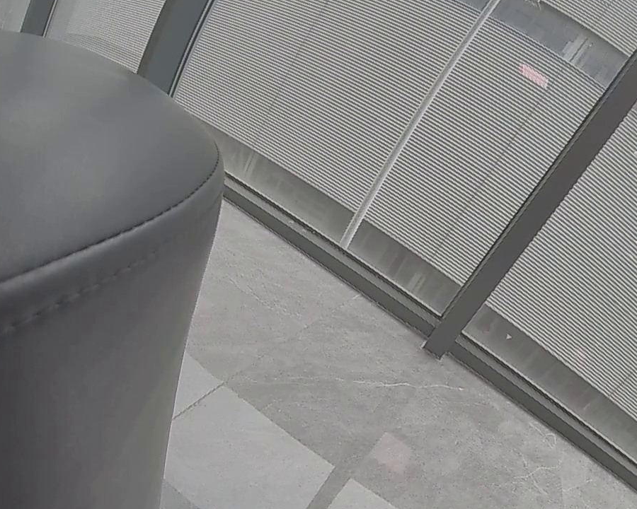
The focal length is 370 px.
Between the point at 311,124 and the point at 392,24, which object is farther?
the point at 311,124

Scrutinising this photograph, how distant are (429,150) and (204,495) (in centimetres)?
103.6

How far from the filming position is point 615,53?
2.510 feet

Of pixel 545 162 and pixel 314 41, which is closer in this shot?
pixel 545 162

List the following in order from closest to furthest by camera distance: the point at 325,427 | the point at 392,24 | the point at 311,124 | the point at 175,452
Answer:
the point at 175,452
the point at 325,427
the point at 392,24
the point at 311,124

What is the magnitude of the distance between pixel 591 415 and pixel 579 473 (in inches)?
9.81

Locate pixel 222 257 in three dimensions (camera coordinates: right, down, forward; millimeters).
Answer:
(-262, 3, 1035)

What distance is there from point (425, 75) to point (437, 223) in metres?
0.449

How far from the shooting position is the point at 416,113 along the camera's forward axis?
3.576 feet

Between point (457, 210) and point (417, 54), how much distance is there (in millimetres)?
490

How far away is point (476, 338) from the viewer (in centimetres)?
110.6

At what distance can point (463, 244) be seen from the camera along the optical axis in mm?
1081

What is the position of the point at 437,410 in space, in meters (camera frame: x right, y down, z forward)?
(0.283, 0.374, 0.799)

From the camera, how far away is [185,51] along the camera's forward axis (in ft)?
4.816

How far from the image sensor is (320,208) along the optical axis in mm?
1310

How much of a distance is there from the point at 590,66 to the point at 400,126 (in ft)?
1.877

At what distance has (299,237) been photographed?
1.279 m

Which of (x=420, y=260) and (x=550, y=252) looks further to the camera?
(x=420, y=260)

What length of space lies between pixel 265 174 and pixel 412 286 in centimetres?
66.9

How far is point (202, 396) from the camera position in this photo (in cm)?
59.3

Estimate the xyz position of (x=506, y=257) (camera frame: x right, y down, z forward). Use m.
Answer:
(0.502, -0.010, 0.921)

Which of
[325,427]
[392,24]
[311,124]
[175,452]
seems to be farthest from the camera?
[311,124]

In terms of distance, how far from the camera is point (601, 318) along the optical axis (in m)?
0.891
